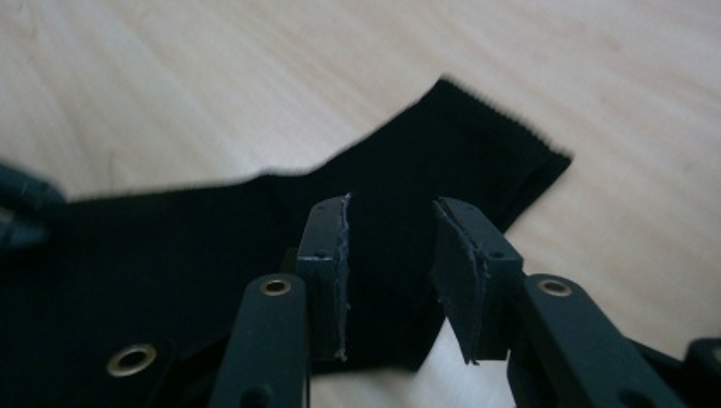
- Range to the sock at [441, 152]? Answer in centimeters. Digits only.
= 19.4
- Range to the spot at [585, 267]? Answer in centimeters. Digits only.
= 16.0
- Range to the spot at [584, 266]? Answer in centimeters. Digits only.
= 16.0
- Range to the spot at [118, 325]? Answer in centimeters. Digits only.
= 14.3
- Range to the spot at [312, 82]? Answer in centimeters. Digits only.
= 22.5
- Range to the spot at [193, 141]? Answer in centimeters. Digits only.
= 20.2
